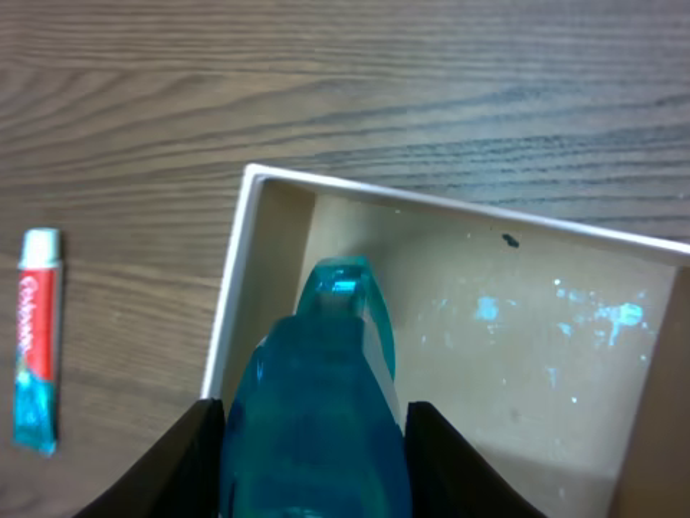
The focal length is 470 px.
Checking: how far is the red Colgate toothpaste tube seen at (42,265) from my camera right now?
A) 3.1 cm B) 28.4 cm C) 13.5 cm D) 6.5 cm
B
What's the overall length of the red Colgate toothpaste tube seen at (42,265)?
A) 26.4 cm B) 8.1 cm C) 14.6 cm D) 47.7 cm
C
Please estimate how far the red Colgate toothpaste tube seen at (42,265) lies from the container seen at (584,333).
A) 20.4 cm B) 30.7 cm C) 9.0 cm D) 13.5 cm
B
